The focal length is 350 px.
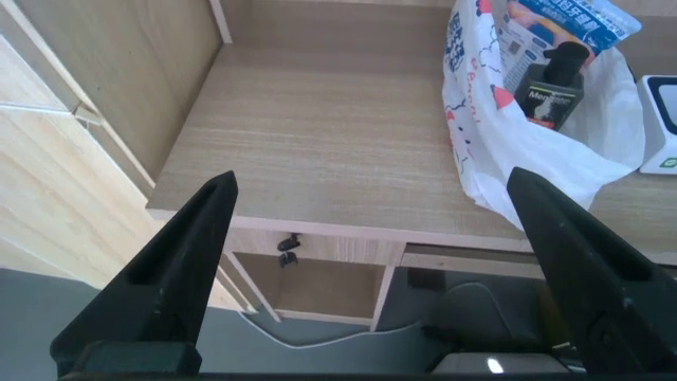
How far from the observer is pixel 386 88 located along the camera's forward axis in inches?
20.38

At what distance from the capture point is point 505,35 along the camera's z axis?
448 millimetres

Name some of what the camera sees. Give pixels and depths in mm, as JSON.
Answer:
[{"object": "bottle", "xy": [555, 91], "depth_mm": 381}, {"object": "bag", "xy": [489, 148], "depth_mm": 376}]

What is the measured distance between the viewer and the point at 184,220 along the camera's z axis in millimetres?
103

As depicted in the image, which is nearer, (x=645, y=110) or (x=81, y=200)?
(x=645, y=110)

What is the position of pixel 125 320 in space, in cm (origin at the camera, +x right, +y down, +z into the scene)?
(-4.4, 2.4, 7.3)

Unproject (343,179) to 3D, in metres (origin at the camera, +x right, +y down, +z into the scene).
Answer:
(0.008, -0.026, 0.428)

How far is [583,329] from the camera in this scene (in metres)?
0.090

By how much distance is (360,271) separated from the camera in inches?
38.14

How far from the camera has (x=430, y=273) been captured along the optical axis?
3.587 feet

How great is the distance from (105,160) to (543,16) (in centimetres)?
53.5

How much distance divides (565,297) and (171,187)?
422 millimetres

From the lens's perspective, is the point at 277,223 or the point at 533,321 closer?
the point at 277,223

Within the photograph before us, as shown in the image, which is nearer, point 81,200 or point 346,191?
point 346,191

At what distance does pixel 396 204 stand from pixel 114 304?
1.154ft

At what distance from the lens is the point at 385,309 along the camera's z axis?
1027mm

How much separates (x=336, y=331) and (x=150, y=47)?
0.825m

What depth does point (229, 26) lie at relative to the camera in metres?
0.559
